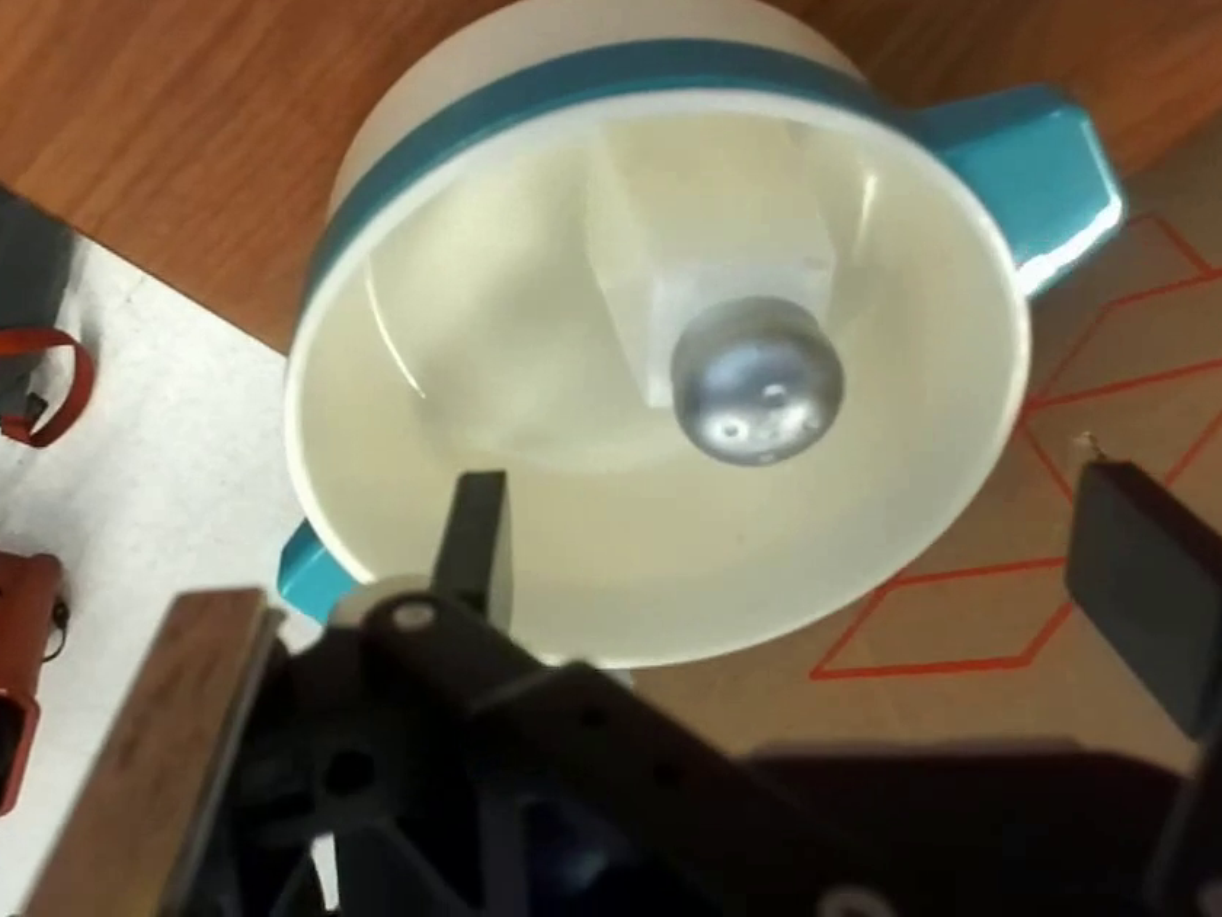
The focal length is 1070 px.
the rounded silver cap @ (758,376)_width: 2.5 cm
camera depth of the rounded silver cap @ (758,376): 15.1 cm
